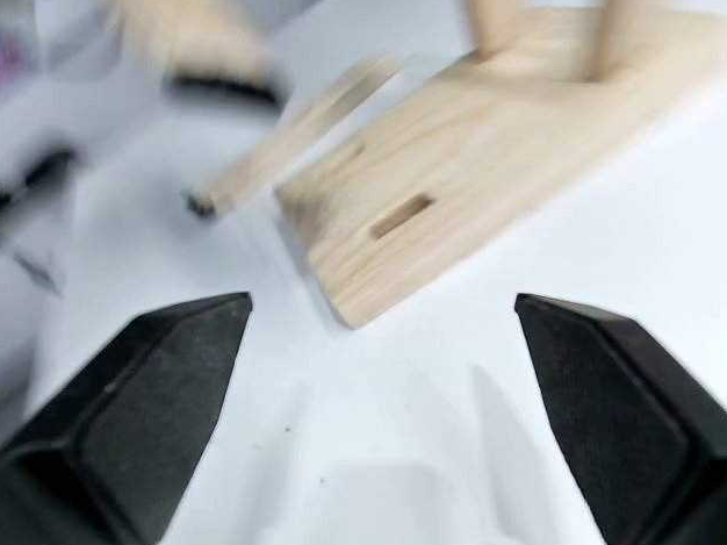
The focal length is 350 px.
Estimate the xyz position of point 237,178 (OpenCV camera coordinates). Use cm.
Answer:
(-11.3, -8.4, 32.6)

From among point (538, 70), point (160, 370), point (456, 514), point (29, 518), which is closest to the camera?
point (29, 518)

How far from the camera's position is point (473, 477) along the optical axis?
4.40 inches

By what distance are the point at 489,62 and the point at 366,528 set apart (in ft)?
0.895

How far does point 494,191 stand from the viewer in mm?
164

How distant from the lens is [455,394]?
132 millimetres

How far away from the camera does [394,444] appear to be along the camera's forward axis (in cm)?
12.8

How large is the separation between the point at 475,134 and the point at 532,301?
135mm

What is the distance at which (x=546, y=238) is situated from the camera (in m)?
0.161

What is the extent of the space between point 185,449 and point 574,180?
0.615 feet

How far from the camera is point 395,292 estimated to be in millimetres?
165

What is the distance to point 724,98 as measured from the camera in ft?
0.560

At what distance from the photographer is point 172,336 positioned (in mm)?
66

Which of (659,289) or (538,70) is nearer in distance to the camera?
(659,289)

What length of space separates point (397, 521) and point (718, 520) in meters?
0.093

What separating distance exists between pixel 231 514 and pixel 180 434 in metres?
0.094

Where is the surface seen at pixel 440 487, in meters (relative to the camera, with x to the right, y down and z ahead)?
(0.026, 0.072, 0.113)

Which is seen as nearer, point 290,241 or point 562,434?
point 562,434

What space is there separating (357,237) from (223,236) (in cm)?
15.1

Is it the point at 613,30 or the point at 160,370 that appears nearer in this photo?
the point at 160,370

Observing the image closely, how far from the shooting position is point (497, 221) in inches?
6.47

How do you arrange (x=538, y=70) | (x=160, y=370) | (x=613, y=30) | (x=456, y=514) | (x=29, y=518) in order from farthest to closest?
(x=538, y=70) > (x=613, y=30) > (x=456, y=514) > (x=160, y=370) > (x=29, y=518)

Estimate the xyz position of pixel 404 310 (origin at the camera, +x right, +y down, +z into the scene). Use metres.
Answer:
(0.020, 0.018, 0.167)
